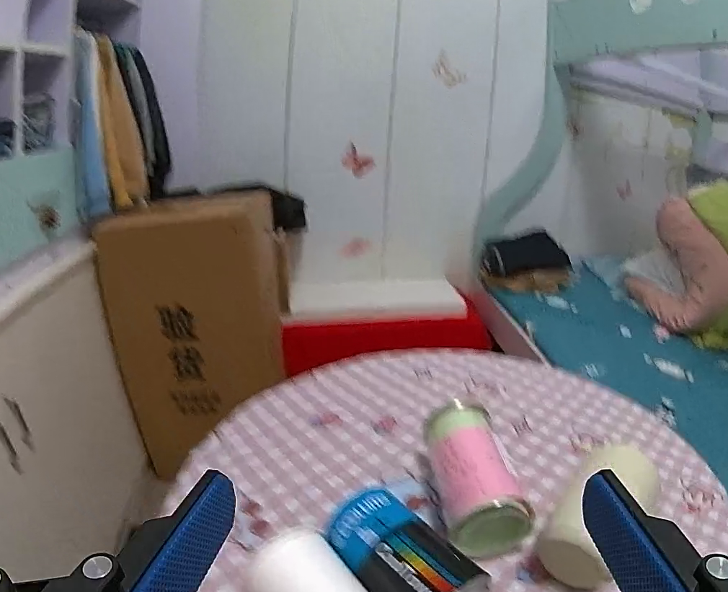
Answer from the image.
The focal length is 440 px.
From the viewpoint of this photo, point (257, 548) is 0.31 metres away.
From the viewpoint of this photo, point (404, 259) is 1.83 metres away.
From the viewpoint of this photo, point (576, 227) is 1.82 metres away.
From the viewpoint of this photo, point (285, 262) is 1.47 metres away.
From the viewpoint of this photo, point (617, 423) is 0.44 metres away.
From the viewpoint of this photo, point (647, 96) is 1.59 metres away.
